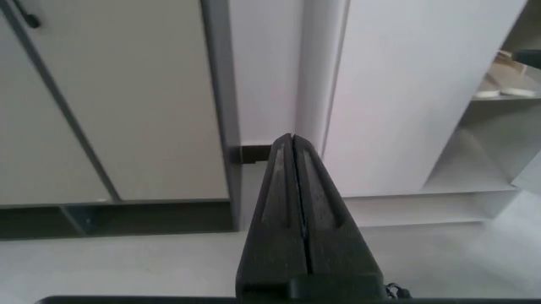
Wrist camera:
Is the point at (104, 214) more than 200 centimetres from where the picture was taken?
no
is the camera less than 100 centimetres away from the point at (524, 268)
yes
Which is farther away in this picture, the point at (51, 182) or the point at (290, 129)?
the point at (290, 129)
what is distance of the point at (414, 67) to the camera
43.2 centimetres
Need the closer of the point at (37, 70) and the point at (60, 247) to the camera.
the point at (37, 70)
